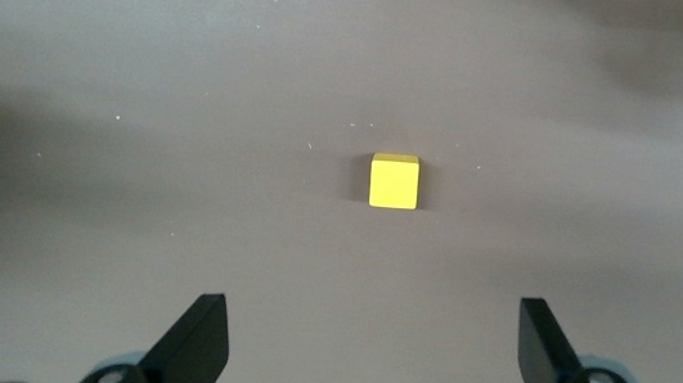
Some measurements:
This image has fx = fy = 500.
i wonder if the yellow block near (395, 172) is wider than 11 cm
Reply YES or NO.

NO.

How far back from the lens is the yellow block near (395, 172)?

Approx. 51.6 cm.

